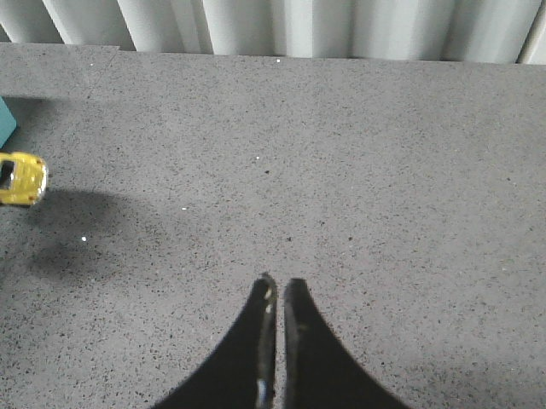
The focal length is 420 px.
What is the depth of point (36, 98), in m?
0.59
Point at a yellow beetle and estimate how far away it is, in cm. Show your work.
Position in the image: (23, 170)
Endpoints: (23, 152), (23, 205)
Size in the image = 205 - 152 = 53 px
Real size ~ 4.9 cm
Depth = focal length * real size / size in the image = 420 * 4.9 / 53 = 38.8 cm
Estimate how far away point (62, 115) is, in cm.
56.4
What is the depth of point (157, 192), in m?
0.47
